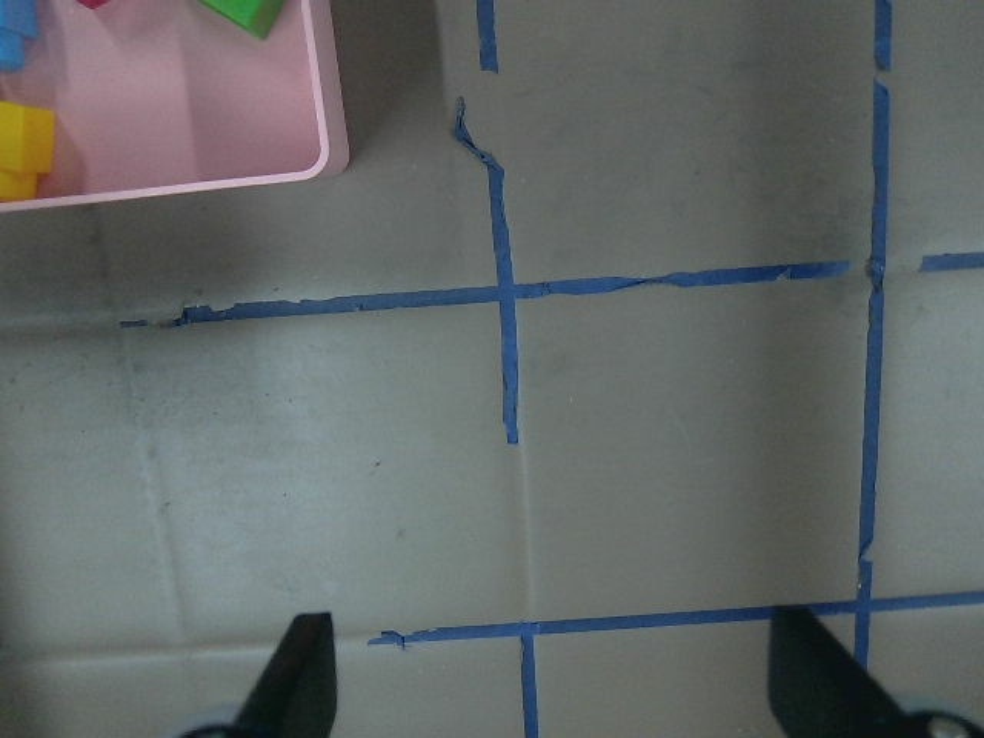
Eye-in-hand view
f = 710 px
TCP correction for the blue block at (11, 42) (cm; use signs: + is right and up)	(-29, 22)
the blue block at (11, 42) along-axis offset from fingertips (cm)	26
